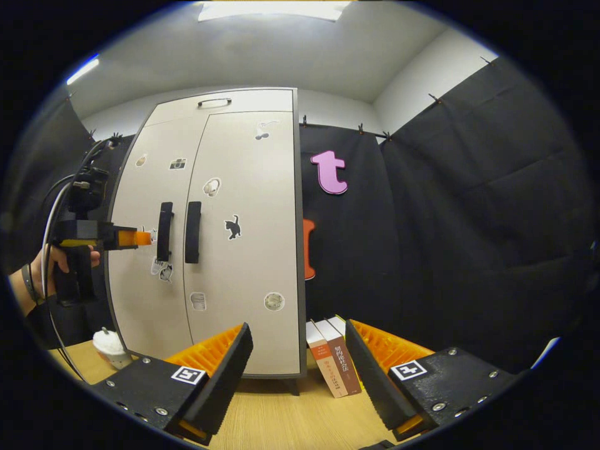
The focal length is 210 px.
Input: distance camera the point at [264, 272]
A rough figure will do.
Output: 40 centimetres
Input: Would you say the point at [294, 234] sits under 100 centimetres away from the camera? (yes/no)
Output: yes
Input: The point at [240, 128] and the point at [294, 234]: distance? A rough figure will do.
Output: 37 centimetres
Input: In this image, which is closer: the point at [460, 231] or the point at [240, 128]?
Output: the point at [240, 128]
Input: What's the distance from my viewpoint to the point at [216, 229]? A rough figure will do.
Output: 41 centimetres
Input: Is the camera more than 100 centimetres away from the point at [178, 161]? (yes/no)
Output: no
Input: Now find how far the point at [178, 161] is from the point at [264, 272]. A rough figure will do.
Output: 40 centimetres
